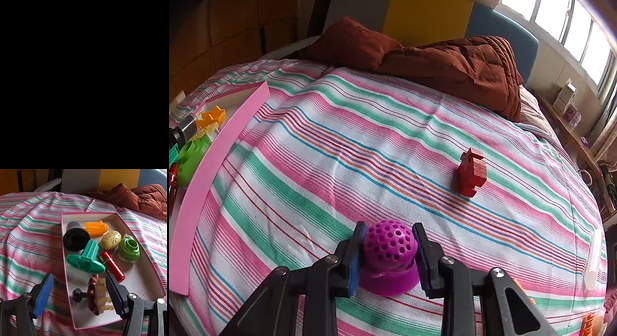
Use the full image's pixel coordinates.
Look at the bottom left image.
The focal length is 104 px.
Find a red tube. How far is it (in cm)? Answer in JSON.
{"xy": [112, 267], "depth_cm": 19.2}
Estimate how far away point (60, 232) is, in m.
0.294
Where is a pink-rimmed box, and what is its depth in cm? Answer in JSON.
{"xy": [156, 273], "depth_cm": 17.8}
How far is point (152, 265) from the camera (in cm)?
19.2
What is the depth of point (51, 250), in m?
0.246
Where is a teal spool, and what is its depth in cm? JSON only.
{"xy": [86, 257], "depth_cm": 18.4}
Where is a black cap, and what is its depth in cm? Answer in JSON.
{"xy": [76, 239], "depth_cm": 22.5}
